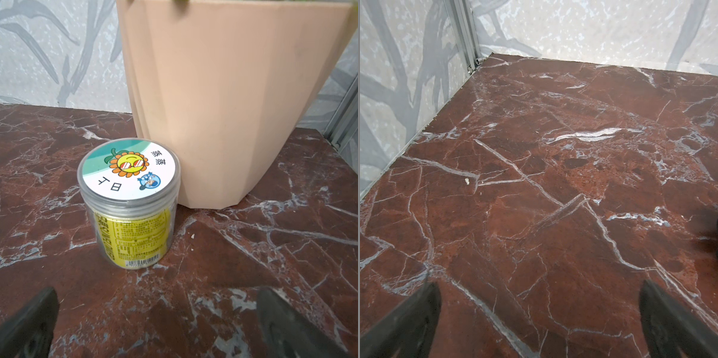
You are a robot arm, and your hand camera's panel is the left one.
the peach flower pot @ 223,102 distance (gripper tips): 4.9 inches
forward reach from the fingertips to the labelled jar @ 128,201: 2.2 inches
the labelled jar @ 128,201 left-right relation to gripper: left
